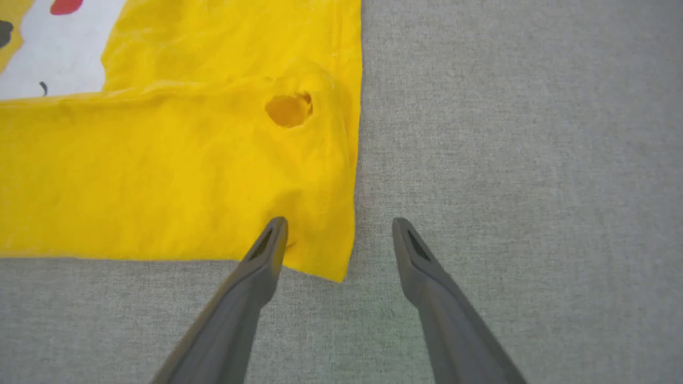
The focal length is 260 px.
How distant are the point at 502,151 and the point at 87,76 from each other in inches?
9.22

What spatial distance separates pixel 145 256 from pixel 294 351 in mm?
78

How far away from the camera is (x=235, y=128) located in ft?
0.390

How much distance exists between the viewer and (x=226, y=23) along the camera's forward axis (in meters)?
0.149

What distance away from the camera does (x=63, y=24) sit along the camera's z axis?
0.156 meters

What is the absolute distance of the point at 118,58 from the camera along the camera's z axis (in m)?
0.137

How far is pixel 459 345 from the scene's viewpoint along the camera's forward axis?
6.1 centimetres

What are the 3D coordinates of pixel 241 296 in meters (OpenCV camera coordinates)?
(-0.026, 0.028, 0.070)

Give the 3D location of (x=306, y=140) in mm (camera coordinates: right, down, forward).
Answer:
(-15, -22, 114)

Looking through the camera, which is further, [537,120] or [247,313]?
[537,120]

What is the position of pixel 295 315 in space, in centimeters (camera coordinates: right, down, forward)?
(-2.0, 5.6, 11.9)

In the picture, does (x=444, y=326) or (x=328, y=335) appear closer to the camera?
(x=444, y=326)

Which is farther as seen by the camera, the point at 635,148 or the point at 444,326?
the point at 635,148

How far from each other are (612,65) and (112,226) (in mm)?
294

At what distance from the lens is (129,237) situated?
115 mm

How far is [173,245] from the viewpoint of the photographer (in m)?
0.112

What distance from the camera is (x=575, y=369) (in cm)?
11.9

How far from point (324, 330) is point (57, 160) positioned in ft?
0.506

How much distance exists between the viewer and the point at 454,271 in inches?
4.87

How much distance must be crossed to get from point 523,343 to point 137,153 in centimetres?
20.3

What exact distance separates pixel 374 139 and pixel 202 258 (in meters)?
0.098
